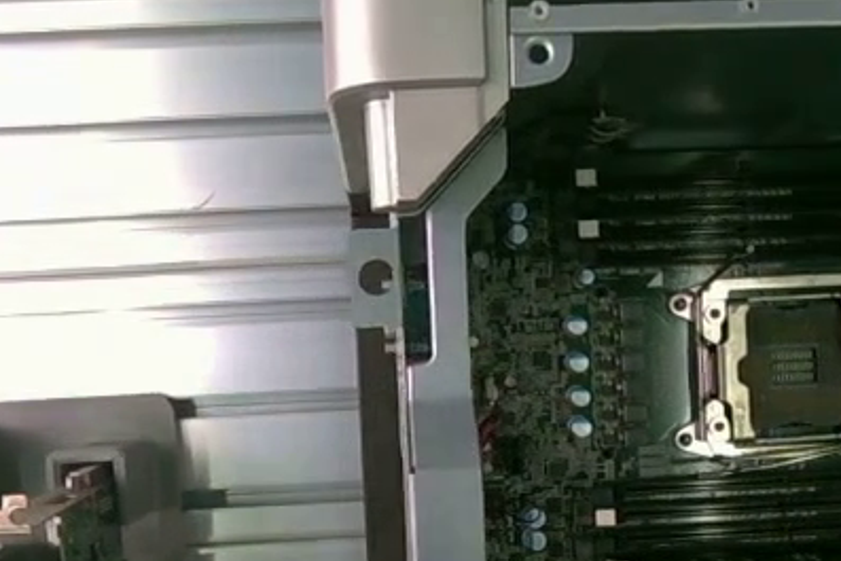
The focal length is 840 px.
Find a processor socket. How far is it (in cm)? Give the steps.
Pixel: (793, 352)
Edges: (788, 275), (796, 451)
Span in the image = √((796 − 788)² + (451 − 275)²) = 176 px
True span ≈ 7.3 cm
Depth = focal length × true span / span in the image = 840 × 7.3 / 176 = 34.8 cm
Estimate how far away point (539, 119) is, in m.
0.290
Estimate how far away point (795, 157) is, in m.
0.342
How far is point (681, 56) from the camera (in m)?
0.219
